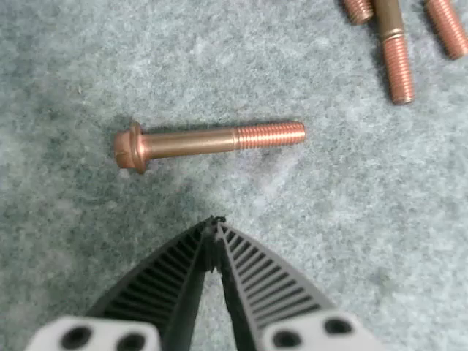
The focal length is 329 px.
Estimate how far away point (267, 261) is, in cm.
9.9
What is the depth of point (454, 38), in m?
0.138
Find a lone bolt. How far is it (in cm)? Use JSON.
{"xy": [208, 142], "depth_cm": 12.7}
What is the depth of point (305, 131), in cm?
13.1
